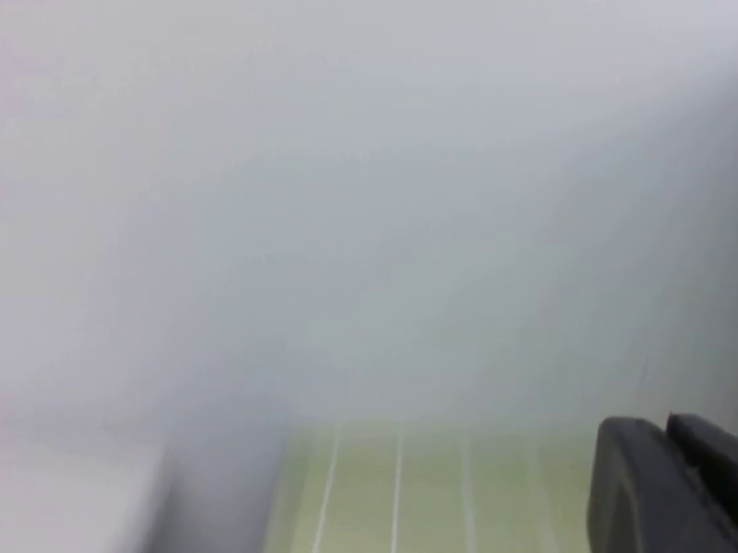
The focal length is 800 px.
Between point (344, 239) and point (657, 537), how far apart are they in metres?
0.521

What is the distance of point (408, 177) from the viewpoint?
0.581 m

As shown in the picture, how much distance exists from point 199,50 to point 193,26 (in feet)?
0.053

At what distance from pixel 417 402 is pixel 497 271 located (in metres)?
0.124

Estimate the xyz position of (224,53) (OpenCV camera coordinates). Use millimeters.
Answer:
(-101, -157, 558)

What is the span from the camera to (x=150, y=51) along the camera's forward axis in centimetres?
55.9

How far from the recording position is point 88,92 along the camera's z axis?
569mm

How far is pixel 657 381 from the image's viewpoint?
62.4 centimetres

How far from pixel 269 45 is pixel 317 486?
1.023 ft

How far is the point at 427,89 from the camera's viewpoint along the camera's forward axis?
562mm

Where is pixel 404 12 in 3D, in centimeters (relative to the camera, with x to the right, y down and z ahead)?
(2.4, -18.0, 54.6)

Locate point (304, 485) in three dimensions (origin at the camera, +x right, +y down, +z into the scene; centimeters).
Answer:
(-4.5, 14.8, 56.5)

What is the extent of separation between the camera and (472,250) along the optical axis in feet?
1.959

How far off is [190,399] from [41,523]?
0.155 metres

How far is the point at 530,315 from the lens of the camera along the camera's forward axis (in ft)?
2.006

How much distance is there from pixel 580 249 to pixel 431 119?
0.480ft

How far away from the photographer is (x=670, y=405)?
62.9 centimetres

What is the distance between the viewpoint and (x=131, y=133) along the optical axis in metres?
0.577
